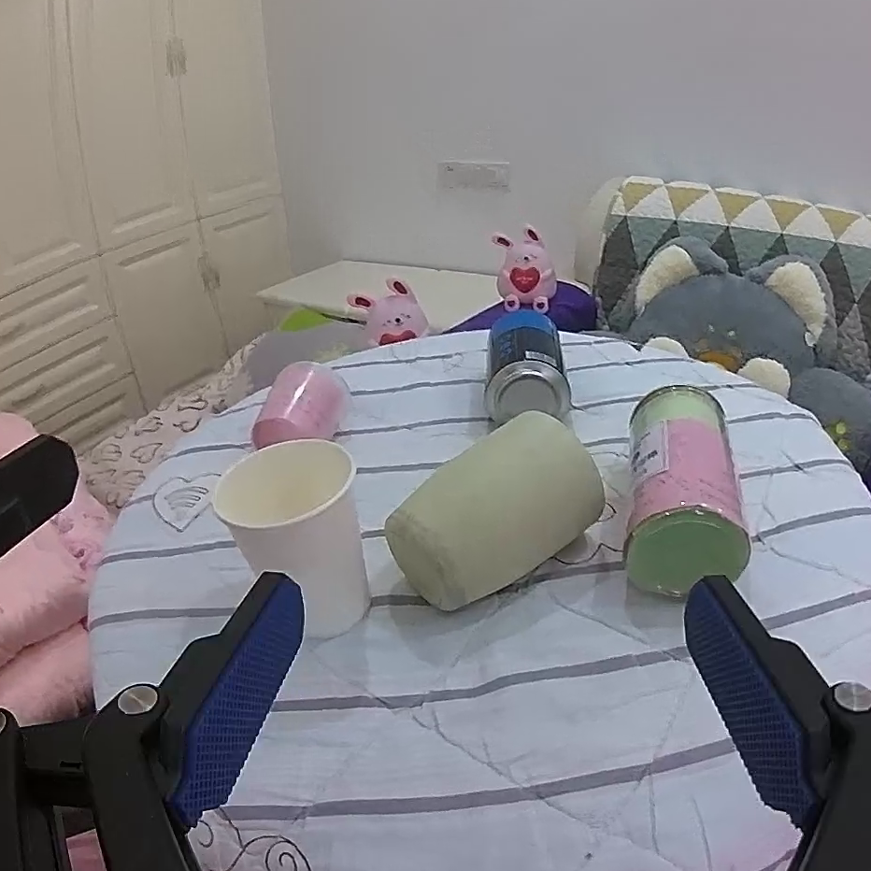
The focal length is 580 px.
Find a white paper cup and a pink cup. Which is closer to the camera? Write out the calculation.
White paper cup: at (299, 531), depth ≈ 23.6 cm
Pink cup: at (299, 405), depth ≈ 40.4 cm
Compare the depths: 23.6 < 40.4
Answer: white paper cup
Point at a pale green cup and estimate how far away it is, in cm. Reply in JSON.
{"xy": [493, 523], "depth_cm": 27.9}
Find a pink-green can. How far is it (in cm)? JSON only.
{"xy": [685, 493], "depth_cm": 26.8}
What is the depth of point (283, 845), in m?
0.178
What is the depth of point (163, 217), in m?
1.667
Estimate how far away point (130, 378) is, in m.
1.736
